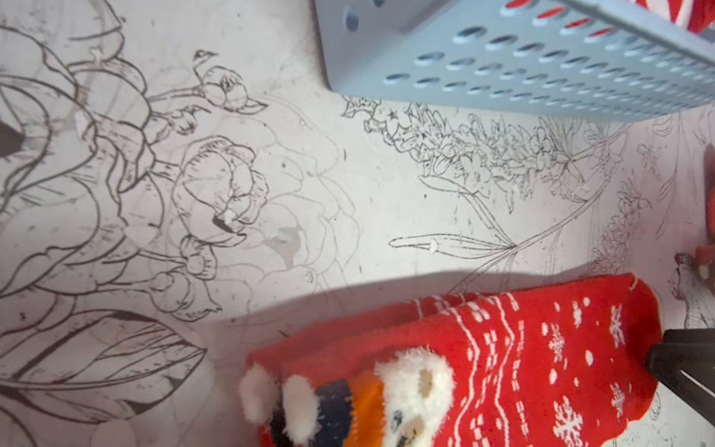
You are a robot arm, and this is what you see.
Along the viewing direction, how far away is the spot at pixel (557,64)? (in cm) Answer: 15.9 centimeters
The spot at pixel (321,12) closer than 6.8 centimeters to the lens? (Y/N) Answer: N
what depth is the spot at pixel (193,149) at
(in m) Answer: 0.132 meters
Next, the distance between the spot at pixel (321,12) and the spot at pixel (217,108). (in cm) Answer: 5.1 centimeters
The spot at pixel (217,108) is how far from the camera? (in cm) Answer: 13.9 centimeters
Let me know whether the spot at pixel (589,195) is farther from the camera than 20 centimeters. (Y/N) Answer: Y
